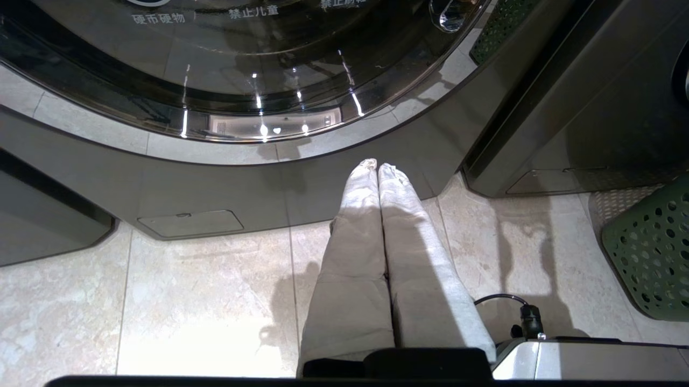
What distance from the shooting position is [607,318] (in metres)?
0.704

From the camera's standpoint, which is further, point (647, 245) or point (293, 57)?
point (647, 245)

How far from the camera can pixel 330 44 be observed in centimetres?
34.3

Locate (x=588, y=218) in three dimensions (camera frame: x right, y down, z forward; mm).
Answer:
(549, 51, 794)

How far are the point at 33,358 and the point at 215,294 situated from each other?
13.39 inches

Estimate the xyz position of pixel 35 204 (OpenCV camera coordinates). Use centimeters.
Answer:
(-50.1, 1.4, 56.2)

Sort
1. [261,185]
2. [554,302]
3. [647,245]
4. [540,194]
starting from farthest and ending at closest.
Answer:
1. [540,194]
2. [554,302]
3. [647,245]
4. [261,185]

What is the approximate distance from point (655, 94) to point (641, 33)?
0.137m

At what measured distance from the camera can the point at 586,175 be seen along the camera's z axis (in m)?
0.711

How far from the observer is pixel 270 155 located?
459 millimetres

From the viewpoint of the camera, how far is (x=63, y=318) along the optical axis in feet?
2.225

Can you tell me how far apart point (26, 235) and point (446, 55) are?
74.4 centimetres

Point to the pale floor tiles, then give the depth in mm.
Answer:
(189, 301), 698 mm

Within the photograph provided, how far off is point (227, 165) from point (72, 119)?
0.561 feet

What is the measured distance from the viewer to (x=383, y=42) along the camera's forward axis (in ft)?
1.164

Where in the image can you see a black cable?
(505,295)

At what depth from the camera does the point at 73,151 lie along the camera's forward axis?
1.325 feet

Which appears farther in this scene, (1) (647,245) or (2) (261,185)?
(1) (647,245)

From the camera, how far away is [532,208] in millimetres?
802
